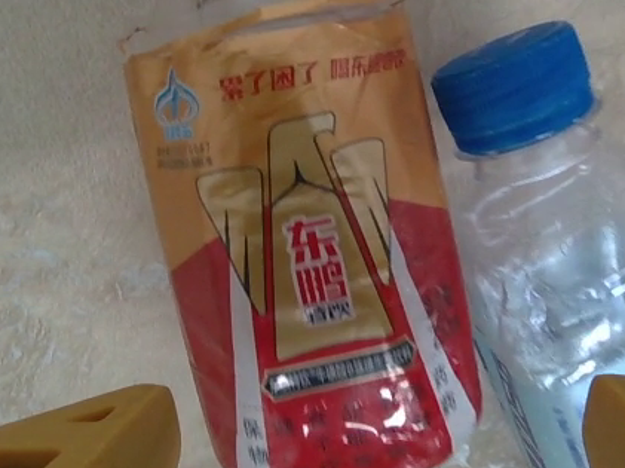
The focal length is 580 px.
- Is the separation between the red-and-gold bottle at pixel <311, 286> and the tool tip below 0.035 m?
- yes
